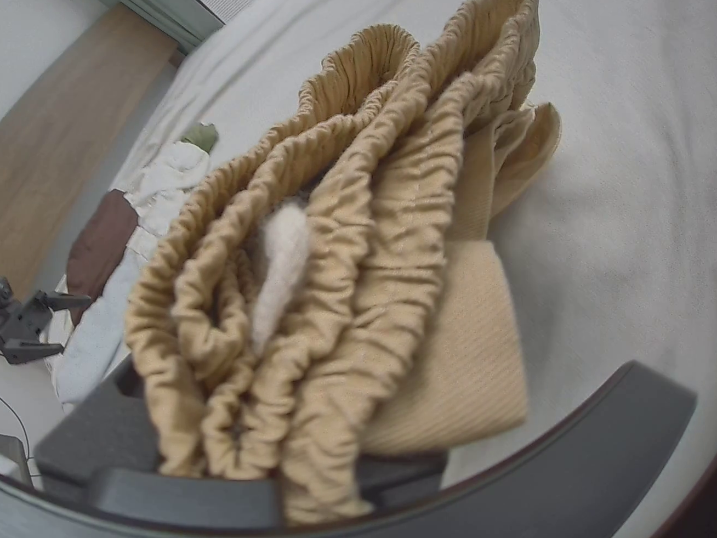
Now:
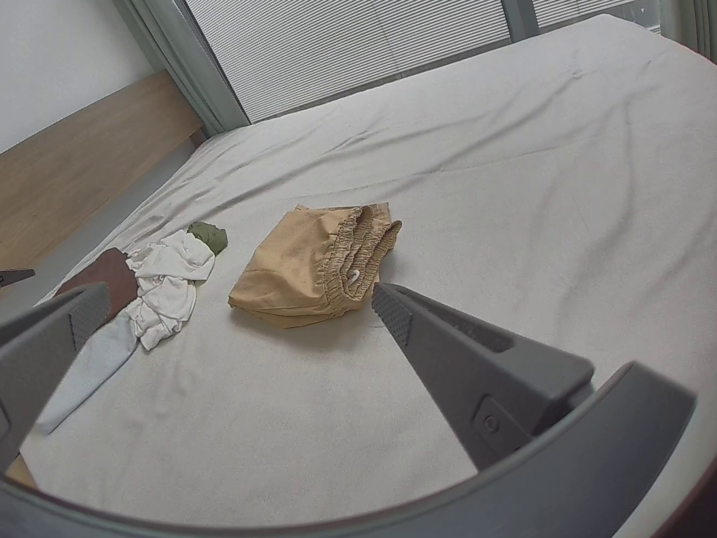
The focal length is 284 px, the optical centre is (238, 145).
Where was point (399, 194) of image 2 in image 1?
[397, 5]
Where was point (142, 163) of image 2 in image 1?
[126, 101]
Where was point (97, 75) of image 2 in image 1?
[52, 34]
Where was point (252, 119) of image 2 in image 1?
[225, 19]
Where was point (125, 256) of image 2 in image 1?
[123, 192]
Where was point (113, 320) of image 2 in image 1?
[122, 261]
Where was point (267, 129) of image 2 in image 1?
[241, 19]
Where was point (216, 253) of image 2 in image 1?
[208, 150]
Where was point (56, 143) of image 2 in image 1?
[31, 113]
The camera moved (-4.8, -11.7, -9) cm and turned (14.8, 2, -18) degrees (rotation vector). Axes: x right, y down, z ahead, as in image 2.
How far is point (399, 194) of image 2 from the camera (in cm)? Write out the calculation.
In image 1: (397, 5)
Lens distortion: too large to triangulate
Depth ≈ 48.0 cm
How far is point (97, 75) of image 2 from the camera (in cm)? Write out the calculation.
In image 1: (52, 34)
Lens distortion: too large to triangulate
Depth ≈ 130.4 cm
